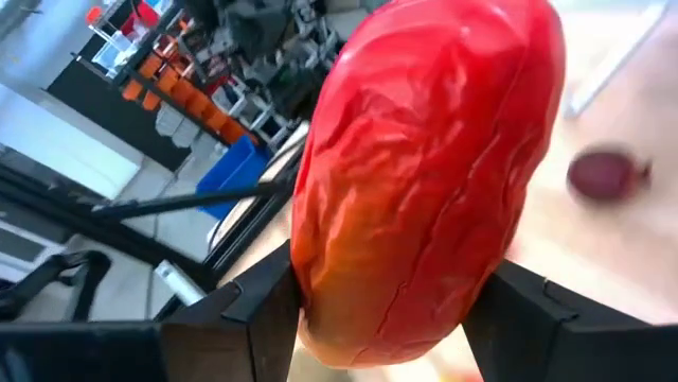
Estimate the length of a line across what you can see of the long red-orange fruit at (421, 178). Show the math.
True size ≈ 4.8 cm
Edges: (306, 149), (522, 204)
Apparent size = √((522 - 306)² + (204 - 149)²) = 223 px
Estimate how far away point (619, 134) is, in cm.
30.8
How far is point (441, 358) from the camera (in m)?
0.303
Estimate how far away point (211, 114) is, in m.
2.497
